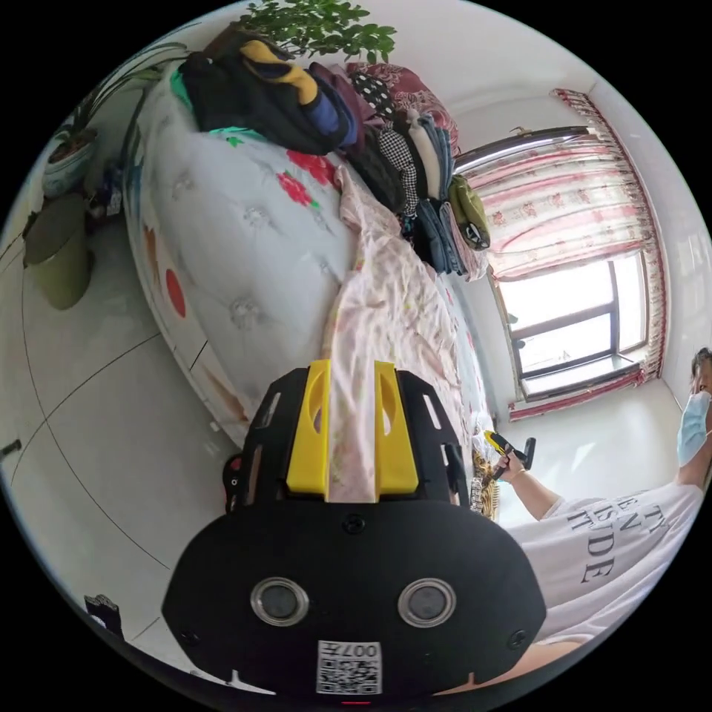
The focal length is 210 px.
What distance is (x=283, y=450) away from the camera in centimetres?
7.0

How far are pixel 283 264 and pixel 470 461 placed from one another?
0.882m

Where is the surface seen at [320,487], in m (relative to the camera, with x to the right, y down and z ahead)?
(-0.012, 0.041, 0.060)

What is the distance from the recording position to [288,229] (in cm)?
22.3

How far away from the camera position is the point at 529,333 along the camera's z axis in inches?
72.09

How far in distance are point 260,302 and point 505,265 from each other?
2.134 meters

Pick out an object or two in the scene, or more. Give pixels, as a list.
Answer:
- pink shirt (389, 311)
- pale tiled floor (96, 415)
- green bin (55, 252)

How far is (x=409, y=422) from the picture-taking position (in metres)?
0.082

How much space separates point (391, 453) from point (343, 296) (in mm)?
236

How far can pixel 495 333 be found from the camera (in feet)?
5.866

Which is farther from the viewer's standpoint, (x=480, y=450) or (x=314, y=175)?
(x=480, y=450)

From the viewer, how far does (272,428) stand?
0.253 feet

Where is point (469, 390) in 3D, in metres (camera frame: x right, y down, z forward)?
(0.612, 0.157, 1.033)

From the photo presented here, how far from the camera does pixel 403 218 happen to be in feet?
2.305

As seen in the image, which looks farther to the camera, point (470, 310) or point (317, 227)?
point (470, 310)

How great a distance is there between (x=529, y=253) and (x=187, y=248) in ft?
7.352

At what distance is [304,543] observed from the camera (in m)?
0.040

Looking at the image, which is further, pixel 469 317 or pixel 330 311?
pixel 469 317
